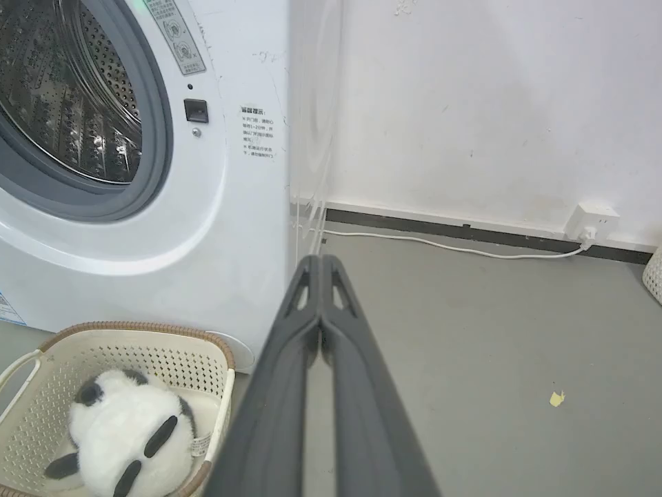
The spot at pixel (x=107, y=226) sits 0.440 m from the camera.
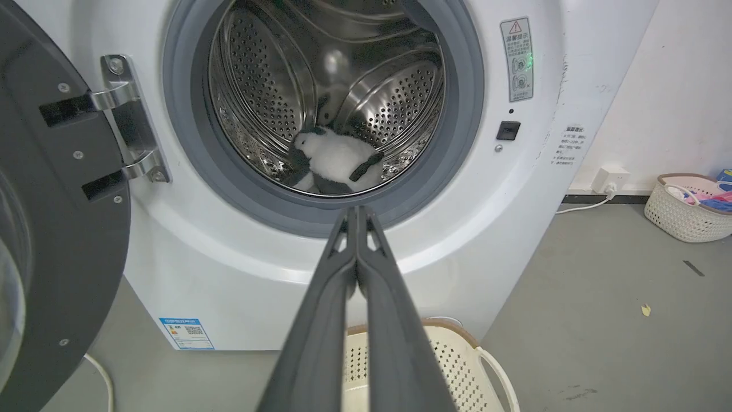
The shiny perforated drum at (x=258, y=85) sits 0.643 m from the camera.
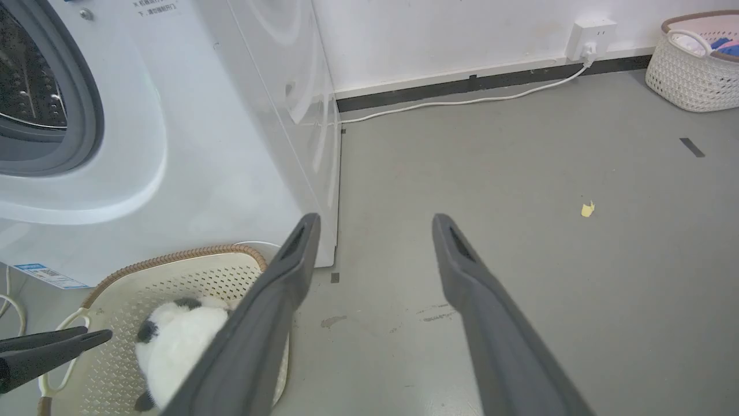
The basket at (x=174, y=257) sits 0.430 m from the camera.
